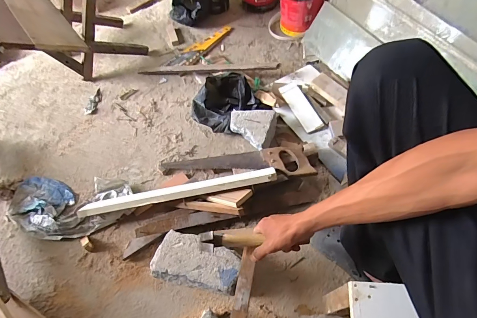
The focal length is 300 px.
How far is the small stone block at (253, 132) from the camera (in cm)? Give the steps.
Opposite edges: (229, 127), (276, 127)
Real size ≈ 13.6 cm
Apparent size = 276 - 229 = 47 px
Depth = focal length × real size / apparent size = 300 × 13.6 / 47 = 86.8 cm
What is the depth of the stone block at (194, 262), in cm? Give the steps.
Opposite edges: (155, 252), (239, 270)
Real size ≈ 20.6 cm
Apparent size = √((239 - 155)² + (270 - 252)²) = 86 px
Depth = focal length × real size / apparent size = 300 × 20.6 / 86 = 71.9 cm
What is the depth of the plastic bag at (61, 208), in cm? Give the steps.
Opposite edges: (8, 204), (131, 213)
Real size ≈ 33.6 cm
Apparent size = √((131 - 8)² + (213 - 204)²) = 123 px
Depth = focal length × real size / apparent size = 300 × 33.6 / 123 = 82.0 cm
